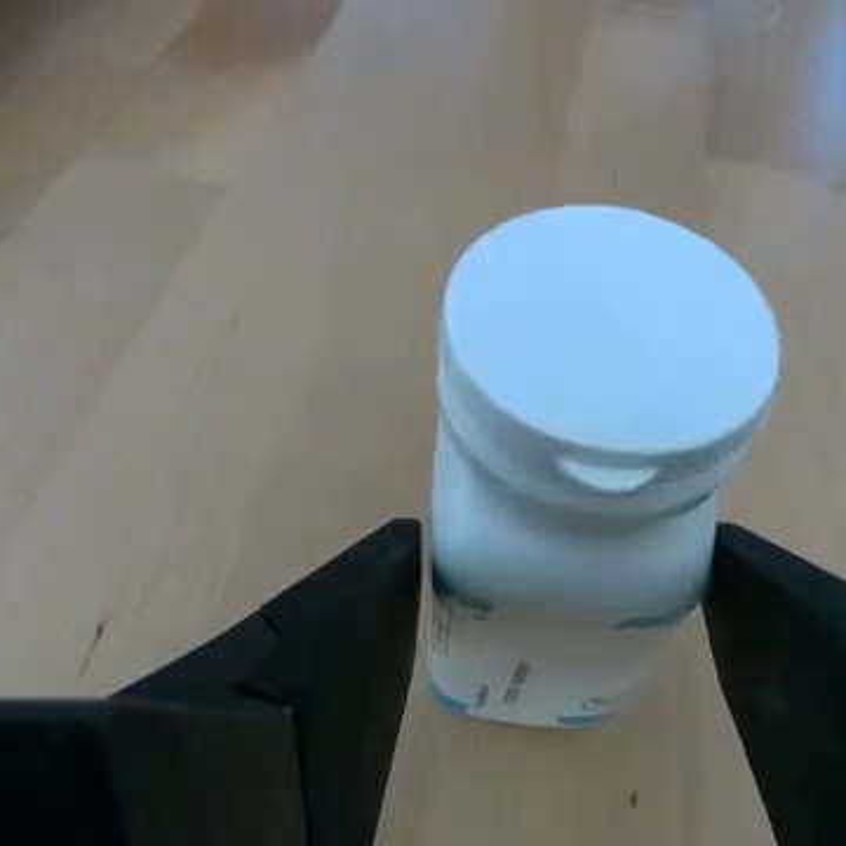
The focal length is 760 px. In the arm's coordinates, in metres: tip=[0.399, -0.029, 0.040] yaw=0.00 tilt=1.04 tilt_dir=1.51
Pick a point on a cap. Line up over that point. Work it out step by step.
Cap: at (612, 325)
Spot straight below the gripper: (565, 563)
Gap right in the picture ≈ -0.001 m
Gap up in the picture ≈ 0.008 m
Picture right, in the arm's axes = (cos(yaw), sin(yaw)) = (cos(0.00), sin(0.00)) = (1.000, 0.000)
Picture up, in the arm's axes = (-sin(yaw), cos(yaw)) = (0.000, 1.000)
Move = gap right × picture right + gap up × picture up = -0.001 × (1.000, 0.000) + 0.008 × (0.000, 1.000) = (-0.001, 0.008) m
Target = tip + move = (0.399, -0.029) + (-0.001, 0.008) = (0.398, -0.021) m
Distance to move = √((-0.001)² + 0.008²) = 0.008 m
Lined up to begin with (within 0.02 m)? 0.008 < 0.02, so yes
